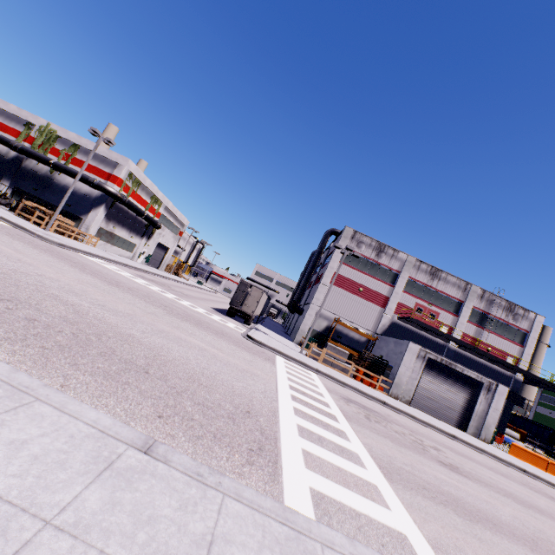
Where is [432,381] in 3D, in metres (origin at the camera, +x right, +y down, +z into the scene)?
(13.13, 8.79, 23.55)

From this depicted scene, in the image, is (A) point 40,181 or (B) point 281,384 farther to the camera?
(A) point 40,181

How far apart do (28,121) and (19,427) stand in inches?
1769

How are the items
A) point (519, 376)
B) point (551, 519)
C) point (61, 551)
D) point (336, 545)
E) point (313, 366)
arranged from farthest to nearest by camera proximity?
point (519, 376), point (313, 366), point (551, 519), point (336, 545), point (61, 551)

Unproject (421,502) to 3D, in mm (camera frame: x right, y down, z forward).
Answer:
(3372, 5255, 6480)

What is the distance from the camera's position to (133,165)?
33.2 metres

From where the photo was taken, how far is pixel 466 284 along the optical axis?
1275 inches

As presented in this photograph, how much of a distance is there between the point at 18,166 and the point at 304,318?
123ft

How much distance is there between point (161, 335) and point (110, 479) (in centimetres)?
764

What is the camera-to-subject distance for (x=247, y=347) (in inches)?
630

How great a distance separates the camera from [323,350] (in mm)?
23219

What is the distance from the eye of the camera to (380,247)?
3275 cm

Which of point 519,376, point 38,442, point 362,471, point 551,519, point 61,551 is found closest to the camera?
point 61,551

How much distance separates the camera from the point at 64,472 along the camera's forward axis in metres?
2.68

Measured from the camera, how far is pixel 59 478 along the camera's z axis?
260cm

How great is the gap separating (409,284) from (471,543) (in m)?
29.5

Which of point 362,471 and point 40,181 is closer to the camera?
point 362,471

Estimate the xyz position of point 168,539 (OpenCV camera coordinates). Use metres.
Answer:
(-0.99, 2.37, 2.51)

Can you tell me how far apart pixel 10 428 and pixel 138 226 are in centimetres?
4194

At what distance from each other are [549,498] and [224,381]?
18300 mm

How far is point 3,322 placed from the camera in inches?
220

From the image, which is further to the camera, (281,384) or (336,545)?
(281,384)

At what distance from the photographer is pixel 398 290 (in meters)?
32.0
